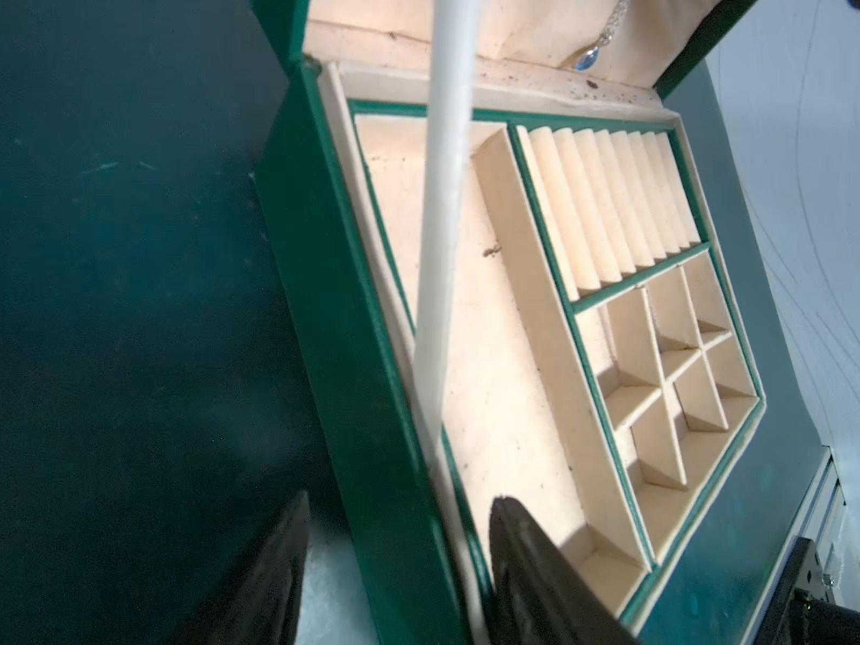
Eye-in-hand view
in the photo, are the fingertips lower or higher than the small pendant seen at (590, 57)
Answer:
lower
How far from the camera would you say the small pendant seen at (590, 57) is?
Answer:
~159 mm
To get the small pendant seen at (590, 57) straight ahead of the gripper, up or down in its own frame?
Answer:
up
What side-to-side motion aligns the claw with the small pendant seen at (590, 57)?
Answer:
84 mm right
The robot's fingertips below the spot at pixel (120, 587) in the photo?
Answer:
no
